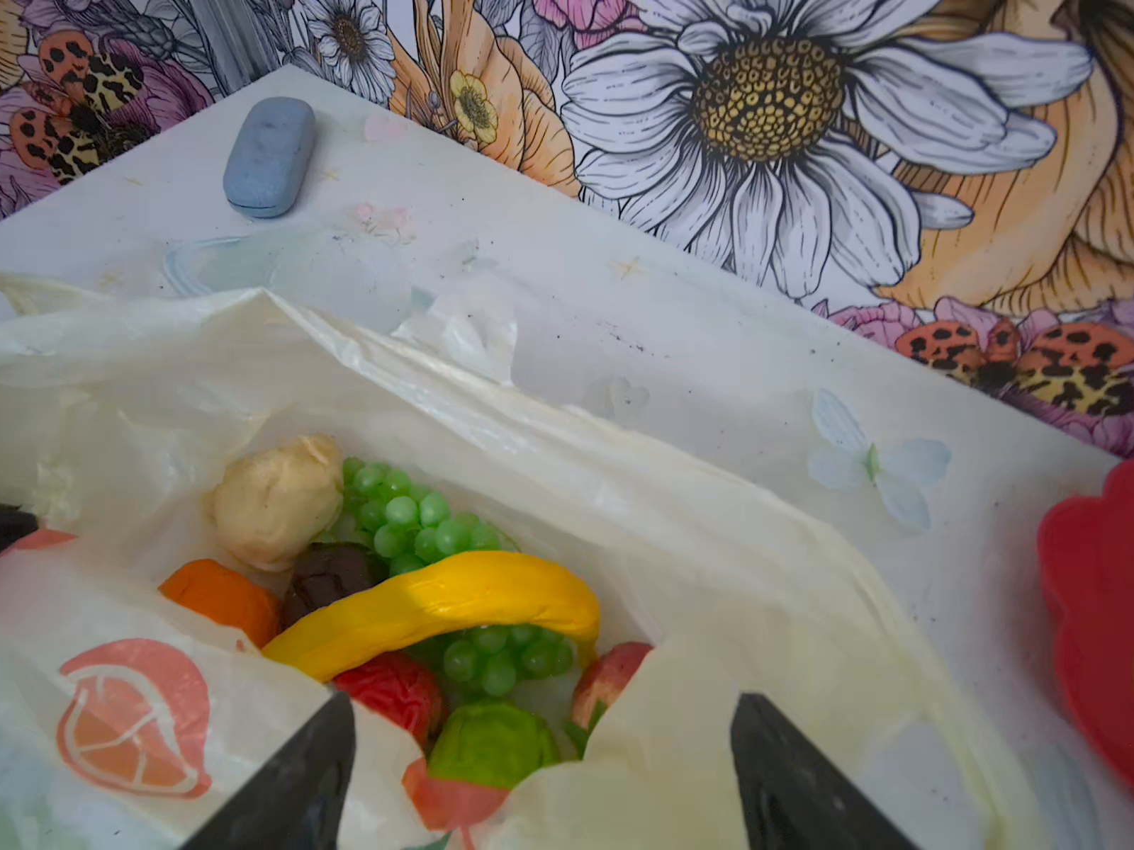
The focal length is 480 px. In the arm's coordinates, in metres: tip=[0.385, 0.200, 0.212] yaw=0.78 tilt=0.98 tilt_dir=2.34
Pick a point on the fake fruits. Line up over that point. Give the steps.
Fake fruits: at (401, 516)
Where the gripper would land: (534, 733)
Offset right in the image ≈ -0.077 m
Offset up in the image ≈ 0.101 m
Image right, in the arm's axes = (cos(yaw), sin(yaw)) = (cos(0.78), sin(0.78)) = (0.711, 0.703)
Image up, in the arm's axes = (-sin(yaw), cos(yaw)) = (-0.703, 0.711)
Move = offset right * image right + offset up * image up = -0.077 * (0.711, 0.703) + 0.101 * (-0.703, 0.711) = (-0.126, 0.018) m
Target = tip + move = (0.385, 0.200) + (-0.126, 0.018) = (0.259, 0.218) m
Distance to move = sqrt((-0.126)^2 + 0.018^2) = 0.127 m
Lined up to begin with (within 0.02 m)? 0.127 >= 0.02, so no
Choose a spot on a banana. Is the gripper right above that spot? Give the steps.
Banana: at (453, 596)
Where the gripper would land: (534, 733)
Offset right in the image ≈ -0.038 m
Offset up in the image ≈ 0.051 m
Image right, in the arm's axes = (cos(yaw), sin(yaw)) = (cos(0.78), sin(0.78)) = (0.711, 0.703)
Image up, in the arm's axes = (-sin(yaw), cos(yaw)) = (-0.703, 0.711)
Move = offset right * image right + offset up * image up = -0.038 * (0.711, 0.703) + 0.051 * (-0.703, 0.711) = (-0.063, 0.010) m
Target = tip + move = (0.385, 0.200) + (-0.063, 0.010) = (0.322, 0.210) m
Distance to move = sqrt((-0.063)^2 + 0.010^2) = 0.064 m
Lined up (within 0.02 m)? 0.064 >= 0.02, so no
